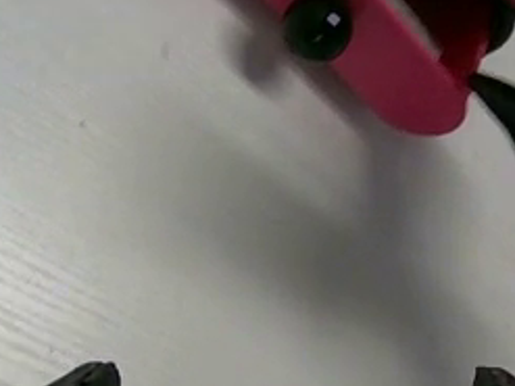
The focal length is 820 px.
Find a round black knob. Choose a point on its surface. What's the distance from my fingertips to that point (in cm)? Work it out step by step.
Where the fingertips would meet: pixel (290, 384), depth ≈ 14.9 cm
Round black knob: pixel (320, 21), depth ≈ 34.2 cm
Forward = object depth − fingertip depth = 34.2 − 14.9 = 19.3 cm
Right of the fingertips ≈ 0.5 cm
Down from the fingertips ≈ -12.9 cm
Distance = √(forward² + right² + down²) = √(19.3² + 0.5² + (-12.9)²) = 23.2 cm
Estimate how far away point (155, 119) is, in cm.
33.1
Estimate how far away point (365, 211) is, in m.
0.410
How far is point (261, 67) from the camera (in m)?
0.373
